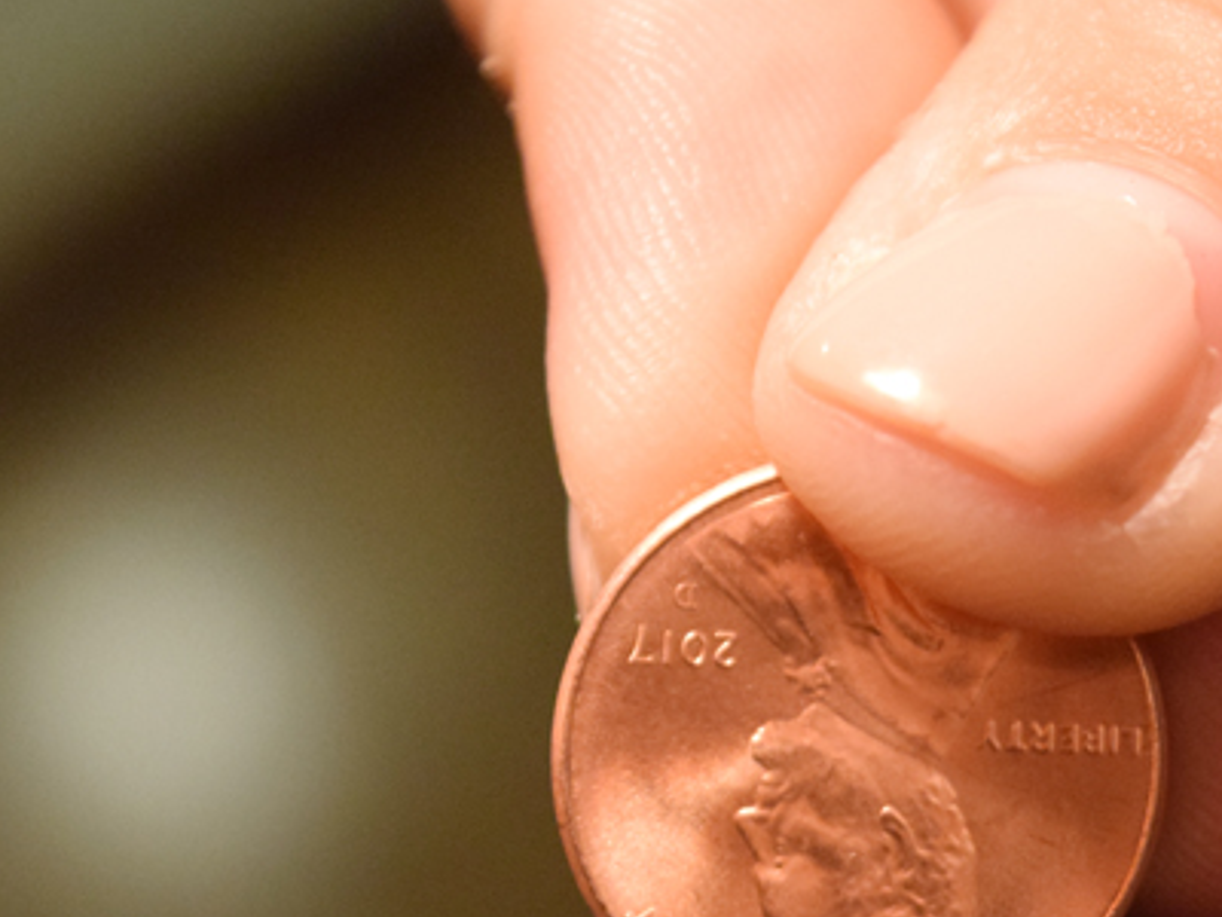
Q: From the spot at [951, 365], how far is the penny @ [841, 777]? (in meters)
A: distance from the spot at [951, 365] to the penny @ [841, 777] is roughly 0.013 m
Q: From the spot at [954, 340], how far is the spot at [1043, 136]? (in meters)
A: distance from the spot at [954, 340] to the spot at [1043, 136] is roughly 0.008 m
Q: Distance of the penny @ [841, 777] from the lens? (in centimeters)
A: The penny @ [841, 777] appears at a camera distance of 7.5 cm.
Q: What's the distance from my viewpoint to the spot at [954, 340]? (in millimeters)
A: The spot at [954, 340] sits 71 mm from the camera.
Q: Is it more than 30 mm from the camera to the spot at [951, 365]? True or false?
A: true
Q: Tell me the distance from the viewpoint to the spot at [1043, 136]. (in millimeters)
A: The spot at [1043, 136] is at a depth of 74 mm.
